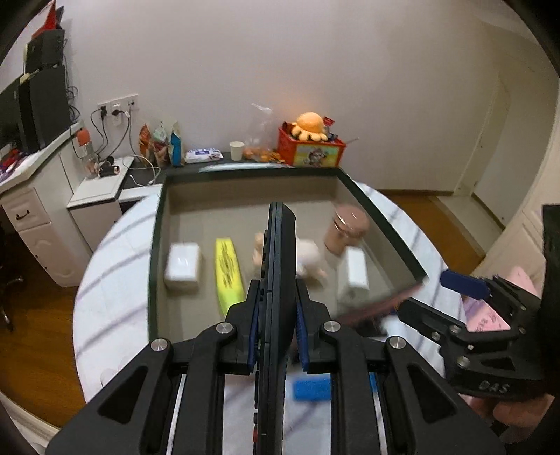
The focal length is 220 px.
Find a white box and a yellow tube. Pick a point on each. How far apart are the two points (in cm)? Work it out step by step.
White box: at (184, 266), depth ≈ 21.2 cm
Yellow tube: at (229, 273), depth ≈ 22.2 cm
Gap across the image ≈ 4.9 cm
Depth gap = 22.2 − 21.2 = 1.0 cm
Distance = √(gap across the image² + depth gap²) = √(4.9² + 1.0²) = 5.0 cm
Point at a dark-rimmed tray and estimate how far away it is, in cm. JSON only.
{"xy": [382, 228], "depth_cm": 26.9}
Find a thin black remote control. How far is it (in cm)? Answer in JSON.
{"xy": [280, 245], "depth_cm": 11.0}
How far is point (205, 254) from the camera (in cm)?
25.4
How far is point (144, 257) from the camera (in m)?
0.236
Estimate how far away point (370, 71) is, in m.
0.985
